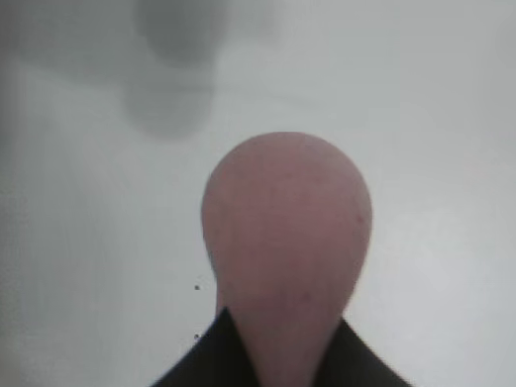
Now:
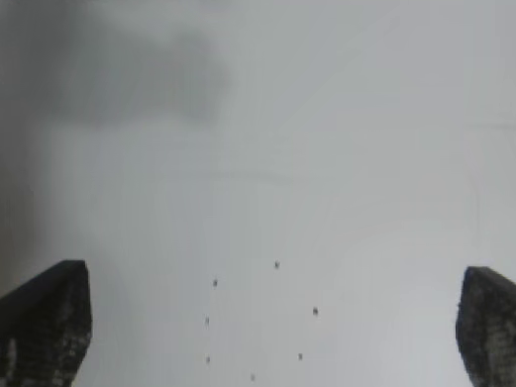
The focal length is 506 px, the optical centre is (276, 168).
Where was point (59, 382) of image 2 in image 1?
on the gripper
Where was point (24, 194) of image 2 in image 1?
out of view
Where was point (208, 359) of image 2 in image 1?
[201, 323]
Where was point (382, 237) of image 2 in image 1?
[431, 192]
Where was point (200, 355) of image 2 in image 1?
[192, 318]
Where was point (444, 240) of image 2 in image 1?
[509, 201]
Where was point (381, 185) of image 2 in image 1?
[438, 126]
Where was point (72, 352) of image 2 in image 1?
on the gripper
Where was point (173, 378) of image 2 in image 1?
[158, 342]
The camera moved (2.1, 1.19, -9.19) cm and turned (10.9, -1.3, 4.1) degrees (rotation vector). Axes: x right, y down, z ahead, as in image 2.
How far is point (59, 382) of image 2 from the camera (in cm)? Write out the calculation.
In image 1: it moves with the camera, so can't triangulate
Estimated depth ~ 10.6 cm
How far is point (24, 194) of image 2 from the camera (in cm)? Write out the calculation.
In image 1: out of view, so can't triangulate
Estimated depth ~ 38.9 cm
